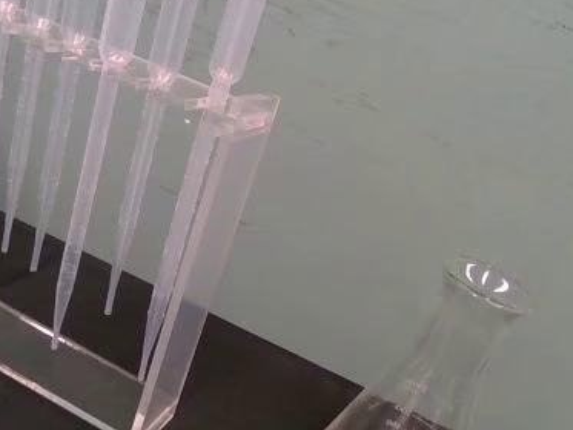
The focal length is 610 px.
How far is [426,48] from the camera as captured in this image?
2.008 ft

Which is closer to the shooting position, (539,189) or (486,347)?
(486,347)

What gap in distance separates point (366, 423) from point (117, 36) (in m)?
0.21

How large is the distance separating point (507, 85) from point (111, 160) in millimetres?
433

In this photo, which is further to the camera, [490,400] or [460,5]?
[490,400]

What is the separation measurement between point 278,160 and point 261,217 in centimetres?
7.0

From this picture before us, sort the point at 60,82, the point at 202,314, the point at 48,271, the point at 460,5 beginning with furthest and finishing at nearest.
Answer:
the point at 460,5
the point at 48,271
the point at 202,314
the point at 60,82

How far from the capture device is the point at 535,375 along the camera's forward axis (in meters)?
0.65

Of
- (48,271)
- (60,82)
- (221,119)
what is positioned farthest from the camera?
(48,271)

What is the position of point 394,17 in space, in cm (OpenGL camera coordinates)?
(10.5, 19.2, -61.5)

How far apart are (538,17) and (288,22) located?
0.24 metres

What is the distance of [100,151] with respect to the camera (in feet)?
0.90

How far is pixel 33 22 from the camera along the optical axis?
10.82 inches

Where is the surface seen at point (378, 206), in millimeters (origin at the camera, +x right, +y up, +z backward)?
(99, 8, -663)

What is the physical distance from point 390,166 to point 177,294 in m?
0.43

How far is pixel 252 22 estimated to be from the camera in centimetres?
24.9

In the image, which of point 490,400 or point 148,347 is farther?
point 490,400

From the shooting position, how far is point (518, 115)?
60.1cm

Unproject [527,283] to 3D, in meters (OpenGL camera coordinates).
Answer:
(0.250, -0.072, -0.633)

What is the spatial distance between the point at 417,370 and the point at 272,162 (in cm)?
44.0

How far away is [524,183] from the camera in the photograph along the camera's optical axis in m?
0.61

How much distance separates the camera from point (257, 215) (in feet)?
2.33

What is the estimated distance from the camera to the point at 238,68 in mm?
257
